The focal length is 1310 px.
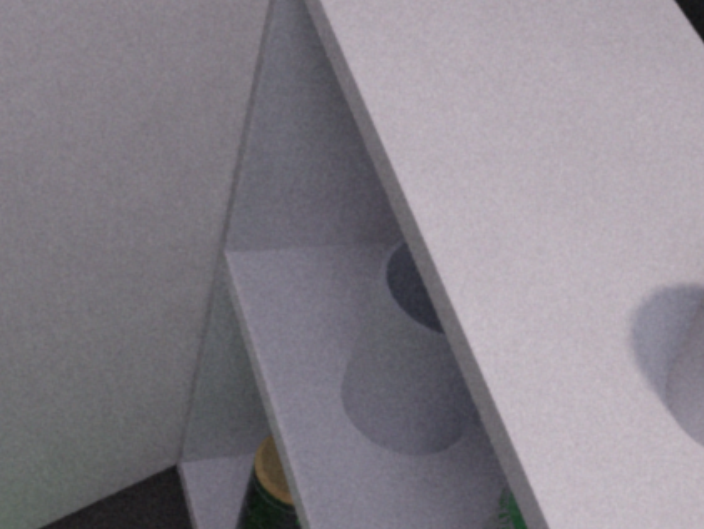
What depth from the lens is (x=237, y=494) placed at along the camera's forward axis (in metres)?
1.025

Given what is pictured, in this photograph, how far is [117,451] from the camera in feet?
3.196

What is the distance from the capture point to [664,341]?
21.50 inches

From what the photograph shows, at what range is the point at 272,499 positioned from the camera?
895 millimetres

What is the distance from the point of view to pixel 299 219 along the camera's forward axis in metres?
0.860

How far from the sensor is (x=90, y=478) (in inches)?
38.48

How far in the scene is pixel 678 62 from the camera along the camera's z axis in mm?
690

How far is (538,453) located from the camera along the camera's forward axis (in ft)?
1.609

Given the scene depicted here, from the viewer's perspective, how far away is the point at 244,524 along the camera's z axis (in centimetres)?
94.2
